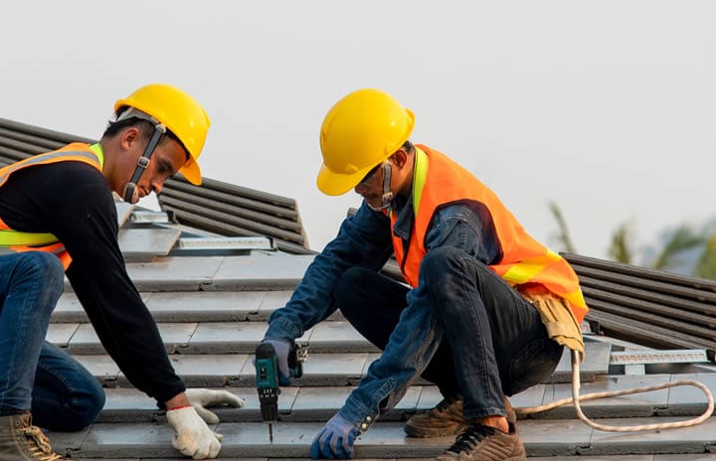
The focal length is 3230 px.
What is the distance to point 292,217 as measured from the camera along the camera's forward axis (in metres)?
15.9

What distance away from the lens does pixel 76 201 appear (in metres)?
11.3

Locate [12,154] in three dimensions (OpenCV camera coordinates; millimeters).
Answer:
(-1896, -417, 17665)

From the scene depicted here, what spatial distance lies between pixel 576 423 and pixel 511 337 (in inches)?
21.1

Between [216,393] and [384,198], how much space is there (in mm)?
1195

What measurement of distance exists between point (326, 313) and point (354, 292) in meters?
0.37

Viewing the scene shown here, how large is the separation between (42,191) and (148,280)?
312cm

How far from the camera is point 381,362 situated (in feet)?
37.2

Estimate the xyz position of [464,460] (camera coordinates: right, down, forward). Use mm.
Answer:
(363, 783, 10986)

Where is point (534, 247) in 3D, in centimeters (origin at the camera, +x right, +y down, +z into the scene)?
(64, 6, 1164)

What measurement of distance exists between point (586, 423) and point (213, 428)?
4.80 feet

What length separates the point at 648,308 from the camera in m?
13.9

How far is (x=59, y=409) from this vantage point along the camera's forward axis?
39.4 ft

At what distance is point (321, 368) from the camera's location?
508 inches

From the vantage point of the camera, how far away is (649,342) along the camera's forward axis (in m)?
13.0

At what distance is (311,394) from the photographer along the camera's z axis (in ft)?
41.1

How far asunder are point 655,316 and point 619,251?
25.2 m

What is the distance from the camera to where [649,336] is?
12969mm
